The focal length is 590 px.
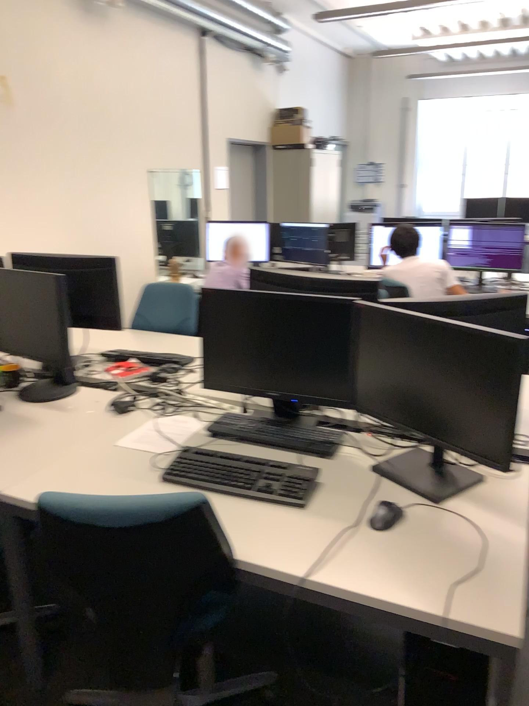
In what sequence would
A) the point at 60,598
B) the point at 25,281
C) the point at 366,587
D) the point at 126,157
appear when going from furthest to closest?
the point at 126,157 → the point at 25,281 → the point at 60,598 → the point at 366,587

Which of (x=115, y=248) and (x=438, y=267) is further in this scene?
(x=115, y=248)

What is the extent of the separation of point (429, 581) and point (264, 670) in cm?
84

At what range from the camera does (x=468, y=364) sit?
1562mm

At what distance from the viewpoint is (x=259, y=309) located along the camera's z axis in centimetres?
200

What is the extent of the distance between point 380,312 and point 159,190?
3529mm

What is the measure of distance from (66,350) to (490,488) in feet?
5.55

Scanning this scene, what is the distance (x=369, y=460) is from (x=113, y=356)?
1580mm

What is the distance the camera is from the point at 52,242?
387cm

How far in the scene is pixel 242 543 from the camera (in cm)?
144

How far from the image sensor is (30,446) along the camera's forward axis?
1.99 metres

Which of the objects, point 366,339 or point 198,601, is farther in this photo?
point 366,339

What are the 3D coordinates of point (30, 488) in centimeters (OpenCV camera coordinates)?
(-68, 41, 170)

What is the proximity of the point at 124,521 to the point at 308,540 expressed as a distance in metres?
0.50

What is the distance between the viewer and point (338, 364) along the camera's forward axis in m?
1.95

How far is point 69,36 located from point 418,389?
3.44 metres

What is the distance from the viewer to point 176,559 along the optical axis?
1.23 m

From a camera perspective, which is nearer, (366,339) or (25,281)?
(366,339)

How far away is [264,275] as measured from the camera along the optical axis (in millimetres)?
2352

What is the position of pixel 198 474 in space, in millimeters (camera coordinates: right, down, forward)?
(-193, 383, 1742)

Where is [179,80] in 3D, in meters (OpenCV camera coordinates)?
(-0.71, -2.23, 4.95)

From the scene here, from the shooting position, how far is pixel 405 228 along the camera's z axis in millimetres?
4617

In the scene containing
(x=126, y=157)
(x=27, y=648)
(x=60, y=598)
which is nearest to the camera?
(x=27, y=648)
